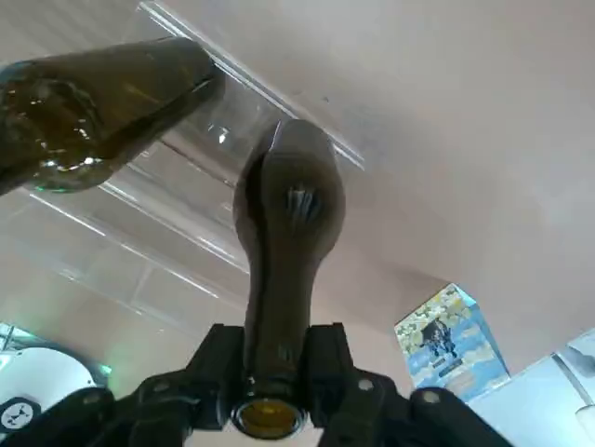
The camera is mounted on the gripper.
What is the distance between the point at <378, 184> and the point at <54, 124>, measured point to point (centimetres)? Digits only. -> 35.8
Which has the larger depth value, the point at <293, 16> or the point at <54, 124>? -> point at <293, 16>
Next, the distance between the point at <293, 16> and the point at <507, 15>. Give it in centimetres. Digits only. -> 21.8
Find the distance between the point at <378, 184> and the camera. Give it in centimetres. Digits only. -> 46.0
Checking: how far is the point at <55, 97> from my camera right now (centimetres)? Digits only. -> 18.3
which is nearer, the point at <507, 15> or the point at <59, 341> -> point at <507, 15>
is the point at <430, 204> further away than 20 centimeters from cam
(Y/N) -> Y
Give an estimate of the distance between the point at <59, 341> and the point at <55, 97>. Give it in centimetres. Digits only. -> 60.0
